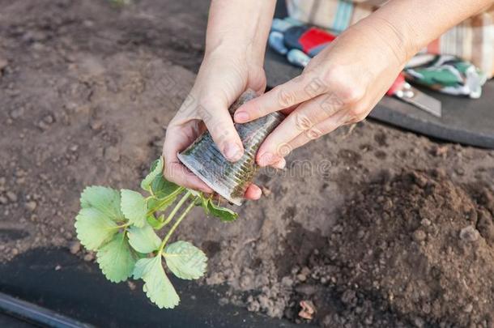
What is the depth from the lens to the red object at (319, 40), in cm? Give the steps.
Edge pixels: (303, 51), (334, 34)
Physical size across the view ~ 4.8 cm
Size in pixels = sqrt((334 - 303)**2 + (51 - 34)**2) = 35 px
Focal length ~ 630 px
Depth = focal length * physical size / size in pixels = 630 * 4.8 / 35 = 86.4 cm
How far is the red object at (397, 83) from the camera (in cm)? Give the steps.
Edge pixels: (402, 72), (387, 95)
Physical size across the view ~ 3.5 cm
Size in pixels = sqrt((402 - 387)**2 + (95 - 72)**2) = 27 px
Depth = focal length * physical size / size in pixels = 630 * 3.5 / 27 = 81.7 cm
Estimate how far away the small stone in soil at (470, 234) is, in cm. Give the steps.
Edge pixels: (459, 235), (479, 235)
Physical size across the view ~ 2.2 cm
Size in pixels = 479 - 459 = 20 px
Depth = focal length * physical size / size in pixels = 630 * 2.2 / 20 = 69.3 cm
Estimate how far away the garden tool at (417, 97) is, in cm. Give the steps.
Edge pixels: (393, 83), (441, 116)
Physical size across the view ~ 7.6 cm
Size in pixels = sqrt((441 - 393)**2 + (116 - 83)**2) = 58 px
Depth = focal length * physical size / size in pixels = 630 * 7.6 / 58 = 82.6 cm
